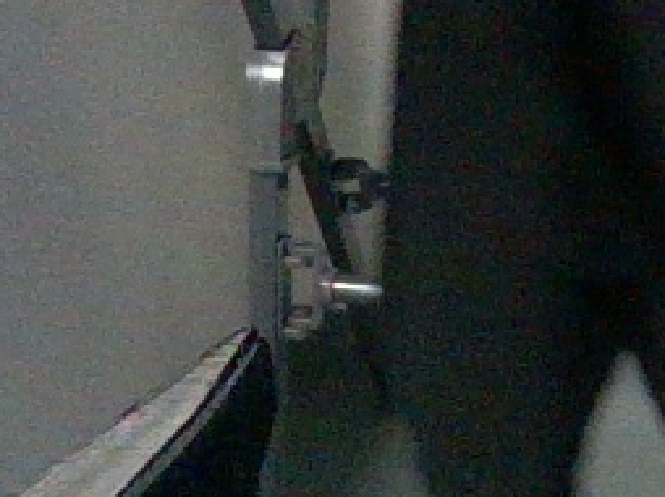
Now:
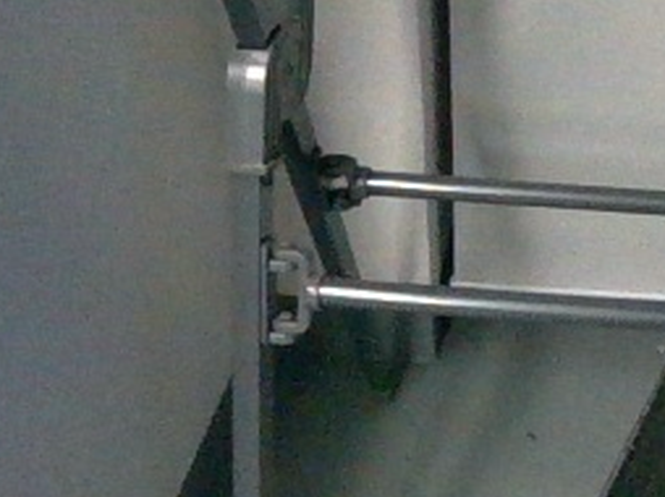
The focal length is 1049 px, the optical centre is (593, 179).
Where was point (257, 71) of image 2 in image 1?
[274, 71]
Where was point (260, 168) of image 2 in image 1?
[276, 166]
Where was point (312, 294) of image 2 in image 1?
[326, 288]
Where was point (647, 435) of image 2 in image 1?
on the gripper
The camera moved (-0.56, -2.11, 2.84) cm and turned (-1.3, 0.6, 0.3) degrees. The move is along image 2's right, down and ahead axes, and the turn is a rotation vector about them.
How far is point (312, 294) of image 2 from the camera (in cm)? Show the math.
In image 1: (326, 288)
Lens distortion: small
Corrected for the turn = (326, 288) rotated by (1.3, -0.6, -0.3) degrees = (315, 266)
Parallax in y = 266 − 294 = -28 px
Pixels from centre = 266 − 179 = 87 px
Depth = (focal length × move down − pixels from centre × move ahead) / parallax = (1049 × (-2.11) − 87 × 2.84) / (-28) = (-2213.39 − 247.08) / (-28) = -2460.47 / (-28) = 87.9 cm
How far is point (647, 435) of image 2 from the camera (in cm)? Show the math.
In image 1: it moves with the camera, so can't triangulate
Depth by eye ≈ 8.2 cm
